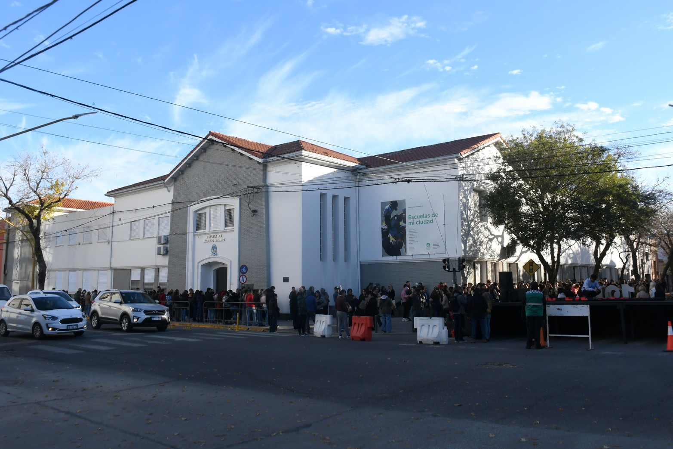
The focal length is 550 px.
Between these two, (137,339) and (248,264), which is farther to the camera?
(248,264)

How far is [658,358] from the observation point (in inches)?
486

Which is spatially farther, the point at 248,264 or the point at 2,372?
the point at 248,264

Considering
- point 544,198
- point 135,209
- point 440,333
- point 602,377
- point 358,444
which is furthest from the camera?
point 135,209

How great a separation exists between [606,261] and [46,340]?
148ft

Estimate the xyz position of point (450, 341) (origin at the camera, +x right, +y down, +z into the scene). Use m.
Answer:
(3.72, 3.82, 18.09)

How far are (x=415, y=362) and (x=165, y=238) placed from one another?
26.6 m

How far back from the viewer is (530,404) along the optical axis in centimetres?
824

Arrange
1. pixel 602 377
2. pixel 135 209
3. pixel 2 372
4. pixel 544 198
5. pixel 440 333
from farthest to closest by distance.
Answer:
pixel 135 209 → pixel 544 198 → pixel 440 333 → pixel 2 372 → pixel 602 377

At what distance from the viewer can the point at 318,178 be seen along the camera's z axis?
30375 millimetres

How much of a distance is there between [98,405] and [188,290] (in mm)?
25909

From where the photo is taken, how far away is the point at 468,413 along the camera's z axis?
25.4 ft

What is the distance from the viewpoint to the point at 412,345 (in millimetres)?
16672

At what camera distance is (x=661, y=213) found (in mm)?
40938

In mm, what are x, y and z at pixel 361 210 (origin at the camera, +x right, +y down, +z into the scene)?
(1454, -842, 32781)

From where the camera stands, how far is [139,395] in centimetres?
946

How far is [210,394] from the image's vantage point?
9461mm

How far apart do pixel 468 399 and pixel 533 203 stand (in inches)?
921

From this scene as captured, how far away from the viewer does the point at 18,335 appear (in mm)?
20641

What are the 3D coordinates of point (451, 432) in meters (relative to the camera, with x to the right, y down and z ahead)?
(1.42, 2.56, 6.81)

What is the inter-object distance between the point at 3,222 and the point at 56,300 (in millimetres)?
39351

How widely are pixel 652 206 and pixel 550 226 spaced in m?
10.1

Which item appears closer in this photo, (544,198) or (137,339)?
(137,339)
